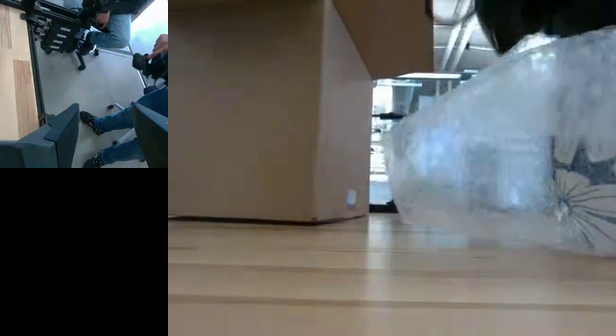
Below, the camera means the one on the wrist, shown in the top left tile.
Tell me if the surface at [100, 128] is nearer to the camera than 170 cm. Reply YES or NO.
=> YES
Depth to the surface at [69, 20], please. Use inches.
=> 25.3 in
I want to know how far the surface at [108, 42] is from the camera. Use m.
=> 1.312 m
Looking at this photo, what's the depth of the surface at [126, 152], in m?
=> 1.076 m
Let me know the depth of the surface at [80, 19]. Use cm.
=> 67.6 cm
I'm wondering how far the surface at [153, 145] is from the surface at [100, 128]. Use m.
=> 1.279 m
